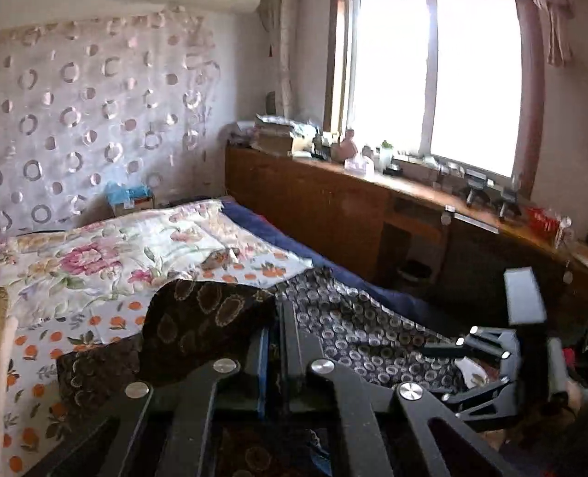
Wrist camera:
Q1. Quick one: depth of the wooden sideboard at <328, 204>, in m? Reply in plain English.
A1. 1.73 meters or so.

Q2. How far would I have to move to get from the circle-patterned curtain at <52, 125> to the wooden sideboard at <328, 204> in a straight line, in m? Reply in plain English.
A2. Straight line: 1.92 meters.

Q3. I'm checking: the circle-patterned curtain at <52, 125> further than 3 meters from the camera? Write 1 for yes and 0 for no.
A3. 0

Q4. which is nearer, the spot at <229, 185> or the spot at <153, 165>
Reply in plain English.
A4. The spot at <153, 165>, by the look of it.

